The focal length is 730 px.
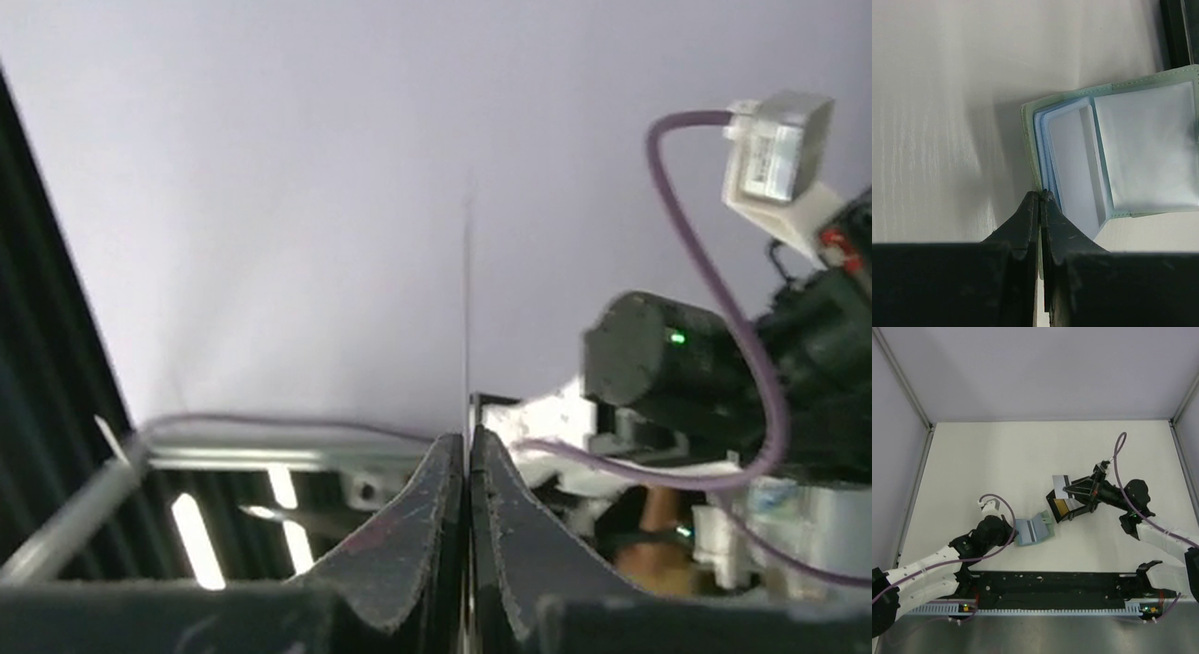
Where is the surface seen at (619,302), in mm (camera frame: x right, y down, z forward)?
(91, -12, 356)

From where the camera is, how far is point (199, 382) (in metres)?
1.029

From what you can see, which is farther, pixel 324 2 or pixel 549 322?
pixel 549 322

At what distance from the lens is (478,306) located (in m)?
0.860

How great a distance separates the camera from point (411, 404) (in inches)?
37.51

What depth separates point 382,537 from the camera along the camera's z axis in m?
0.089

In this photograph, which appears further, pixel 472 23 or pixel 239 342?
pixel 239 342

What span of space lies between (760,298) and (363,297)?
1.508ft

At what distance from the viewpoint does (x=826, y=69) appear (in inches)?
25.92

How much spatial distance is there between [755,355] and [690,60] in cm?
45.1

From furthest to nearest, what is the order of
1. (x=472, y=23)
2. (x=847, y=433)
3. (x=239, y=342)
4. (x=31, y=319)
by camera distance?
(x=31, y=319) > (x=239, y=342) > (x=472, y=23) > (x=847, y=433)

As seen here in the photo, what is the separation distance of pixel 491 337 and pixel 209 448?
46.6cm

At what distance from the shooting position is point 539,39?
0.708 metres

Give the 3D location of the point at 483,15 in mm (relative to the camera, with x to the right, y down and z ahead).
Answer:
(47, -302, 711)

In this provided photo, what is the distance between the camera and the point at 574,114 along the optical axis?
0.733 meters

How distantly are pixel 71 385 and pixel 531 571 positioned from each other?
329.6 cm

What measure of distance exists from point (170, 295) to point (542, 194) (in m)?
0.504

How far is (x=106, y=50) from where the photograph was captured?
0.827m

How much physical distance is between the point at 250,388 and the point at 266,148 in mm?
342

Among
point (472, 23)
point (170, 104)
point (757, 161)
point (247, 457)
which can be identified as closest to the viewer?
point (757, 161)

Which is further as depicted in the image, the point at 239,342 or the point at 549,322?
the point at 239,342

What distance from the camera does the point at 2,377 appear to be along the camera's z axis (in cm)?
270.9

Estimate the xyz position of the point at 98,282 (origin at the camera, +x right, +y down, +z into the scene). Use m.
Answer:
(-0.443, -0.058, 0.992)
